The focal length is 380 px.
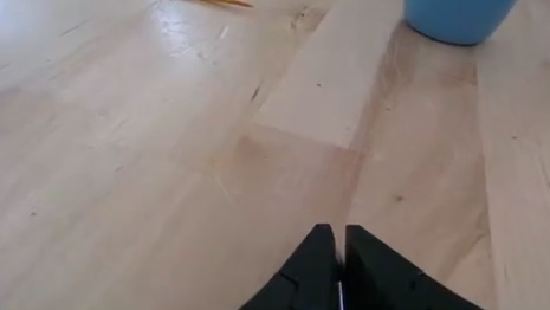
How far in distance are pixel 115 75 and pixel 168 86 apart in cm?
3.1

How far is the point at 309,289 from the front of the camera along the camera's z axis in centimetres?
6.7

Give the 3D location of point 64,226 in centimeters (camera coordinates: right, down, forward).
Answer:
(-8.0, 2.7, 15.0)

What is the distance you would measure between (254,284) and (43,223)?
0.09 m

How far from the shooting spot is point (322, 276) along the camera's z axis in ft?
0.24

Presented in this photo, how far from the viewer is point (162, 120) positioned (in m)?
0.20

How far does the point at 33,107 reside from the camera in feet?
0.65

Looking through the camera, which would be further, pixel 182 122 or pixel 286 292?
pixel 182 122

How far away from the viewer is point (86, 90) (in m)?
0.21

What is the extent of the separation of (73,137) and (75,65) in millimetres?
62

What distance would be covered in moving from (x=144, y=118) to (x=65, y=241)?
0.242 ft

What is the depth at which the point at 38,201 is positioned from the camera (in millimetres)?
157

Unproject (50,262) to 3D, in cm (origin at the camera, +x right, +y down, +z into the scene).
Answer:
(-7.9, 3.8, 13.9)

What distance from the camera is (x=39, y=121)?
0.19 meters

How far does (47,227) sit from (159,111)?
7.8 cm

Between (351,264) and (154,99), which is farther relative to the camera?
(154,99)

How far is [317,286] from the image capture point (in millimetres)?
68

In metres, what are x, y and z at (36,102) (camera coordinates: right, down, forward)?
(-0.118, -0.026, 0.200)

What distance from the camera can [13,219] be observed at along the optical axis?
15.1 centimetres
